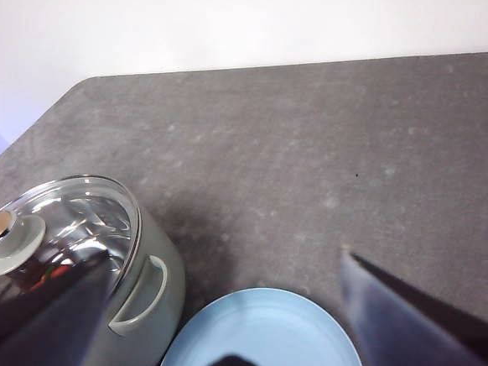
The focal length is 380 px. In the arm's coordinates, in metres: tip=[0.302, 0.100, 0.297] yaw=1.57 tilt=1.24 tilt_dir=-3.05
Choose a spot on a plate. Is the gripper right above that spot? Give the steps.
Plate: pixel (288, 337)
Going straight down, the gripper lands: below the image
Error right in the image ≈ -0.004 m
Error up in the image ≈ 0.109 m
Image right, in the arm's axes = (cos(yaw), sin(yaw)) = (cos(1.57), sin(1.57)) = (0.001, 1.000)
Image up, in the arm's axes = (-sin(yaw), cos(yaw)) = (-1.000, 0.001)
Move = error right × image right + error up × image up = -0.004 × (0.001, 1.000) + 0.109 × (-1.000, 0.001) = (-0.109, -0.004) m
Goal = tip + move = (0.302, 0.100) + (-0.109, -0.004) = (0.193, 0.096) m
Distance to move = √((-0.109)² + (-0.004)²) = 0.109 m
Lined up (within 0.02 m)? 0.109 ≥ 0.02, so no
